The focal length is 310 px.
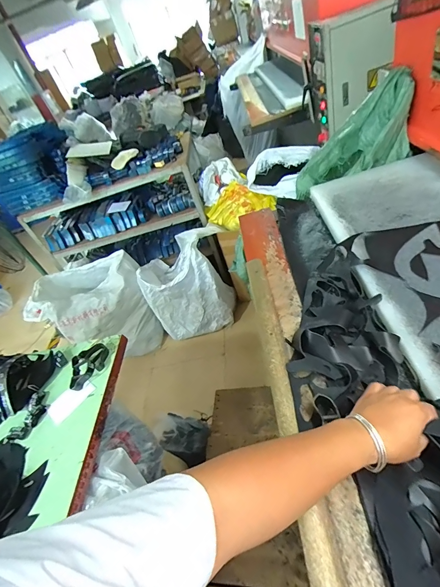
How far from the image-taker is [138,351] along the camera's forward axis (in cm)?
191.8

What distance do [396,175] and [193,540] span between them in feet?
3.17

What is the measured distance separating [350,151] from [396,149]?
13.0 cm

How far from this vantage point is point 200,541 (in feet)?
0.84

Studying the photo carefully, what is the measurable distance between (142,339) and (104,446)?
0.98 meters

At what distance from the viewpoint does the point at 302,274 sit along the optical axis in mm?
749

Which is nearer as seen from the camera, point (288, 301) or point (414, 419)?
point (414, 419)

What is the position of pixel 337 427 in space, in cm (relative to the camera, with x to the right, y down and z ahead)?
(14.2, 16.2, 37.0)

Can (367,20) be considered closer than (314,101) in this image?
Yes

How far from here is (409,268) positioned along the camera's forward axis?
0.63 meters

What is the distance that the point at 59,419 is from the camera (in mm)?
965

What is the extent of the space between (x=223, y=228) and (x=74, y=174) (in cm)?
85.4

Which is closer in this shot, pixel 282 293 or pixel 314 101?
pixel 282 293

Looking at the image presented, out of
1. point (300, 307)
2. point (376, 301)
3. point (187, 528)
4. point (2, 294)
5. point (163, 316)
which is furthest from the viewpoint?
point (2, 294)

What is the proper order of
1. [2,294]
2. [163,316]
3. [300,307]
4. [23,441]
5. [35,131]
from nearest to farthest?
[300,307] < [23,441] < [35,131] < [163,316] < [2,294]

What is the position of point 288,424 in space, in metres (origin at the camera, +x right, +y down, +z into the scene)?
(0.105, 0.202, 0.471)

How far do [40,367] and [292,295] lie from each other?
93.8cm

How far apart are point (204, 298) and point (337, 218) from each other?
1170mm

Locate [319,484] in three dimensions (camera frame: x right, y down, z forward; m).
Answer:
(0.109, 0.209, 0.335)

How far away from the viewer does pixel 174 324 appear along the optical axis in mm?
1939

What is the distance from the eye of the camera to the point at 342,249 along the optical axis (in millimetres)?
742

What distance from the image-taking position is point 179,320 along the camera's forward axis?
196.1cm

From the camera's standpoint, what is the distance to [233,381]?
187.6cm
